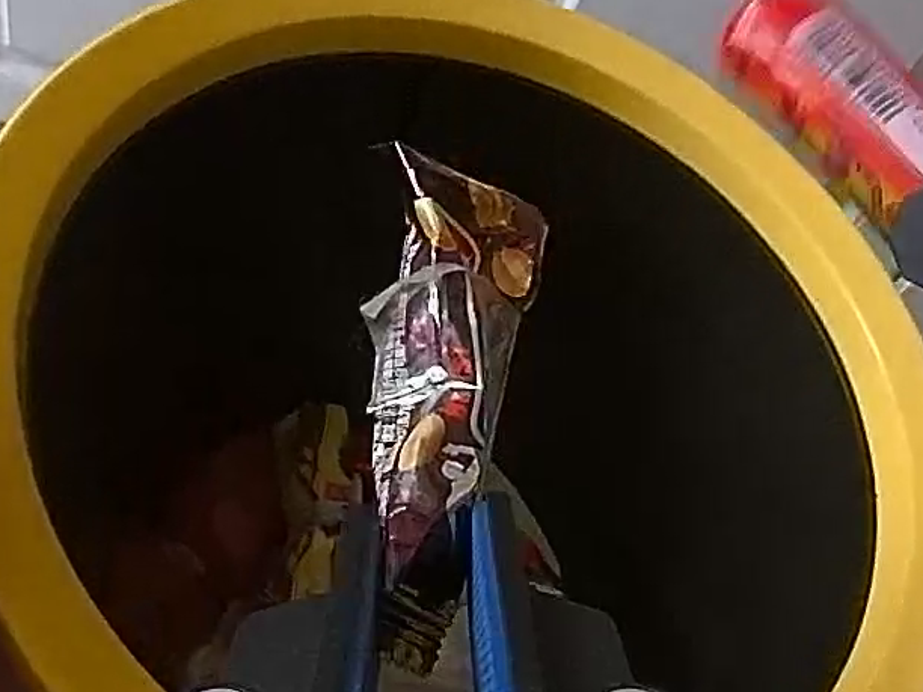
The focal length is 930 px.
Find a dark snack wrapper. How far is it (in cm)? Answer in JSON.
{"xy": [475, 246], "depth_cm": 13.8}
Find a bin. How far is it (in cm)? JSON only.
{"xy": [726, 436], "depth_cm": 31.7}
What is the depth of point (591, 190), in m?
0.324
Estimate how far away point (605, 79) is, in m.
0.300
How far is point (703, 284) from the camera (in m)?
0.317
